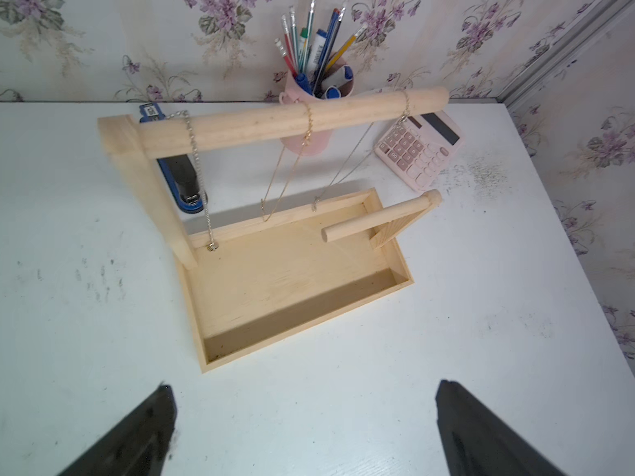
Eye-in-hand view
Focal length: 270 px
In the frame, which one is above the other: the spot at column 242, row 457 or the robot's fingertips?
The robot's fingertips.
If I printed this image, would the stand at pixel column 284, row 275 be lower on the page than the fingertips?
No.
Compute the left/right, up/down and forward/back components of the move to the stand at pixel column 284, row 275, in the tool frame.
0.037 metres left, 0.129 metres down, 0.265 metres forward.
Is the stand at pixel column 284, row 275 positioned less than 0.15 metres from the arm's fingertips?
No.
